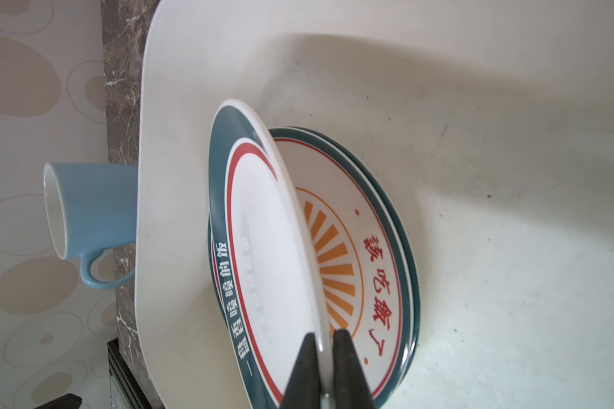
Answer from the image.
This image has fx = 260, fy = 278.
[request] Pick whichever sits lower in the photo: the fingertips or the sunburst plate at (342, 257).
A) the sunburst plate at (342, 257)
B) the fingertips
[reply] B
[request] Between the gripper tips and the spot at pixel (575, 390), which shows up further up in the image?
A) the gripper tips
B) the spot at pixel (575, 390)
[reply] A
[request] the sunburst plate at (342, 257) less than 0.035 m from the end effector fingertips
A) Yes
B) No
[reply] B
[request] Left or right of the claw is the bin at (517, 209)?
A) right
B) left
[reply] A
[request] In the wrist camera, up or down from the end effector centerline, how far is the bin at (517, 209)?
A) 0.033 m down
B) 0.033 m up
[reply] B
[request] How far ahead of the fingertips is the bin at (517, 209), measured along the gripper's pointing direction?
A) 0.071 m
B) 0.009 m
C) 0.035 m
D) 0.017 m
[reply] C
